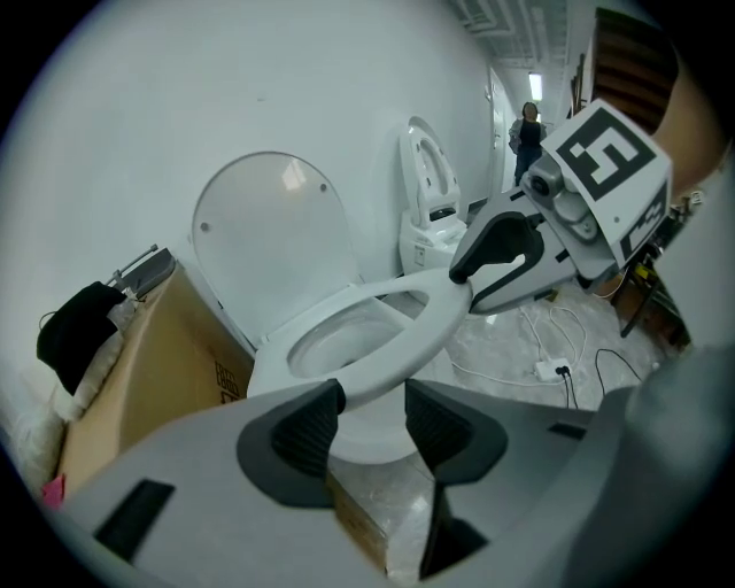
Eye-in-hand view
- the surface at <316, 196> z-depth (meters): 0.379
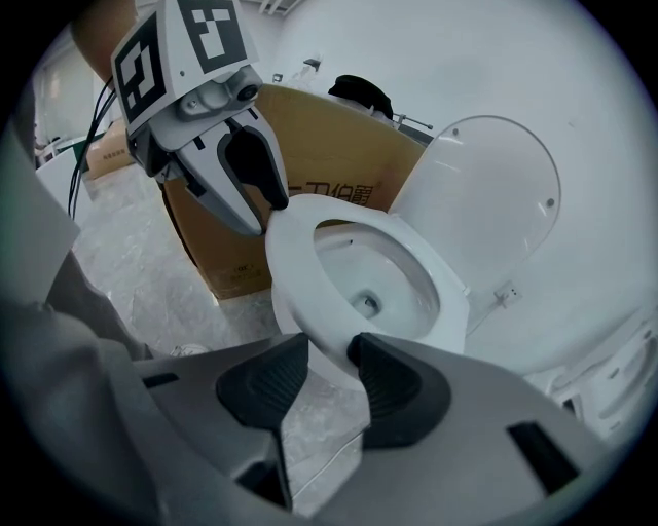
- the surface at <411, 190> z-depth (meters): 0.400
